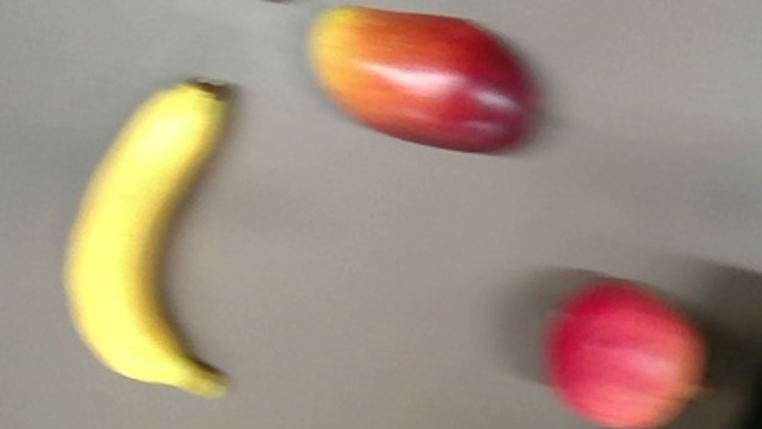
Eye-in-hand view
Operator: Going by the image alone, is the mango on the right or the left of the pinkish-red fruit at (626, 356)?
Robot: left
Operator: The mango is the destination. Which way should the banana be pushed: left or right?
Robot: right
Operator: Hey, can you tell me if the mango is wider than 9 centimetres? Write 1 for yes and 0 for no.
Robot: 0
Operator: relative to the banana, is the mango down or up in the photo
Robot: up
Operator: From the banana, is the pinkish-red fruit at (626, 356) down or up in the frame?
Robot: down
